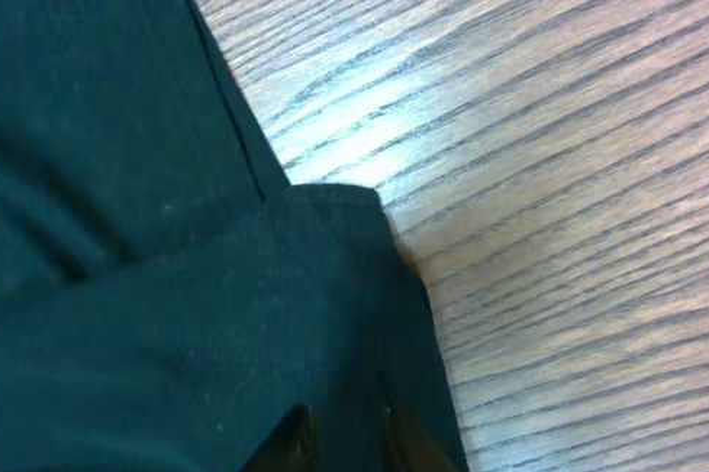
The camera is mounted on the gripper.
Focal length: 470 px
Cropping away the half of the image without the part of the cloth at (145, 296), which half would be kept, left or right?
left
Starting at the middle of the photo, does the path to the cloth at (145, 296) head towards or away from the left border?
towards
